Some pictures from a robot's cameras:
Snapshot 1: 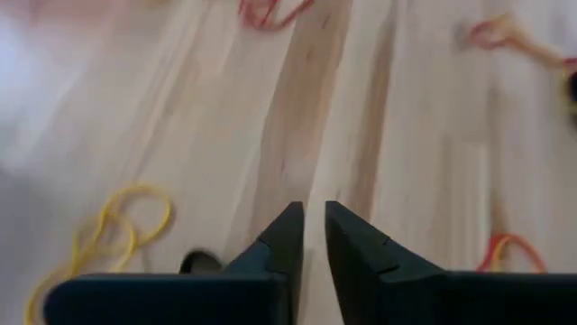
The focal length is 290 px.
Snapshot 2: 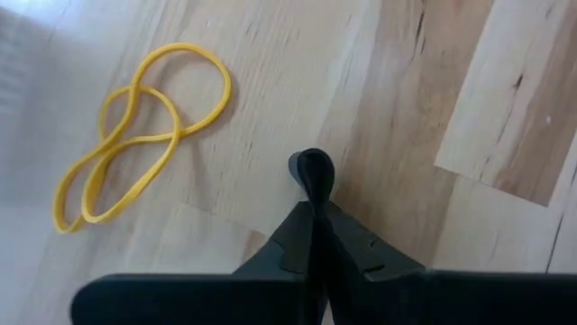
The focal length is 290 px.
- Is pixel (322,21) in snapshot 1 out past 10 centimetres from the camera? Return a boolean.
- true
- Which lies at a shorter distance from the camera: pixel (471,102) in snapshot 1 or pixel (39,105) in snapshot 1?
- pixel (39,105) in snapshot 1
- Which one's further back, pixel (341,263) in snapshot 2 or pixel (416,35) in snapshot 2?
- pixel (416,35) in snapshot 2
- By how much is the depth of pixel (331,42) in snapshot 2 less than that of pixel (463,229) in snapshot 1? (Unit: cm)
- 9 centimetres
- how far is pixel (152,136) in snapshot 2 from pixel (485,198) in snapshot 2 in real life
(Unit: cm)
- 13 centimetres
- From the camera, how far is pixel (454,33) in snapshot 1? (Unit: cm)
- 27 centimetres
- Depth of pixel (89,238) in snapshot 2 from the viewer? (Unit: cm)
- 12 centimetres
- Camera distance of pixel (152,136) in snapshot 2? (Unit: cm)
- 12 centimetres
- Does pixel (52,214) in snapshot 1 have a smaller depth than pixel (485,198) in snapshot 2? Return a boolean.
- false
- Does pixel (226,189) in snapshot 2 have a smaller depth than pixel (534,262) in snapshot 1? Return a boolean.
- true
